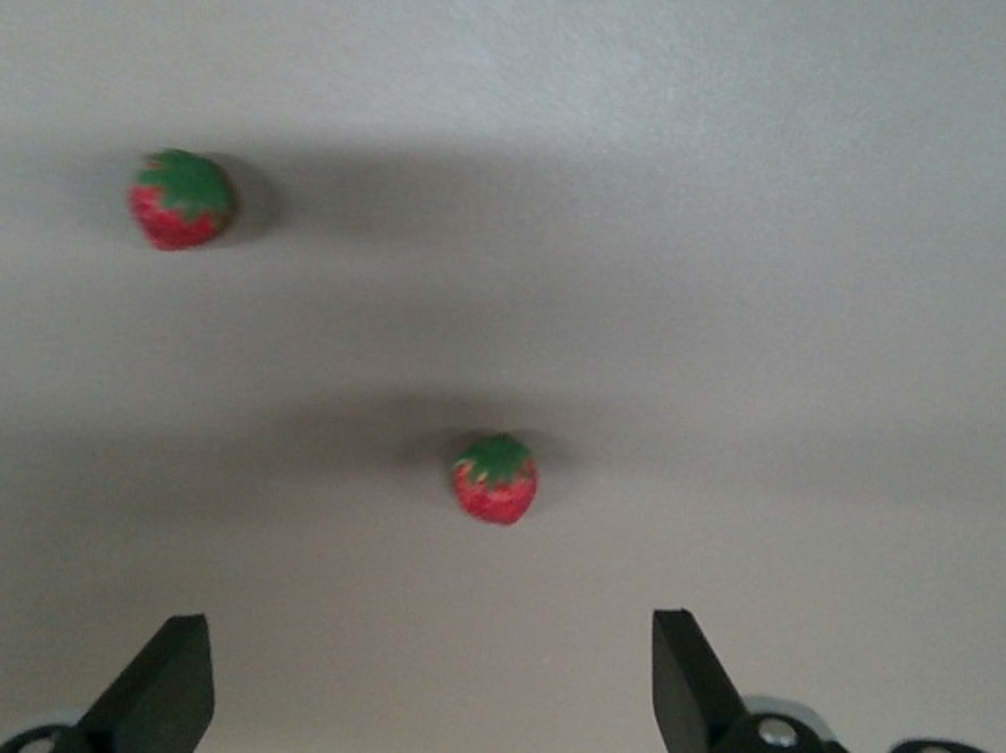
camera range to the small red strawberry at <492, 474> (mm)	285
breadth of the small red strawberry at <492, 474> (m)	0.032
